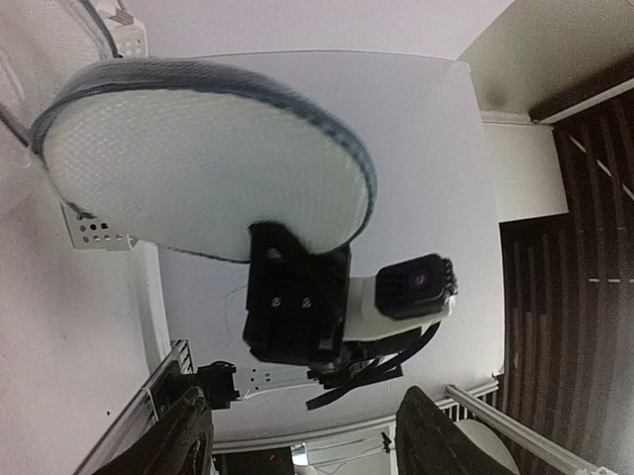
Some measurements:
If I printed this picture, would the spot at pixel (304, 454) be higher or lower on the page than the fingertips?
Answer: Lower.
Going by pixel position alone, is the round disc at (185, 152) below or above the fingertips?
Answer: Above.
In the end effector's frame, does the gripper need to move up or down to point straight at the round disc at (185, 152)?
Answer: Up.
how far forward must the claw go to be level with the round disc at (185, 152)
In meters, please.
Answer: 0.056 meters.
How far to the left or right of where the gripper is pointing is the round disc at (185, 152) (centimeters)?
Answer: Left 4.4 centimeters.
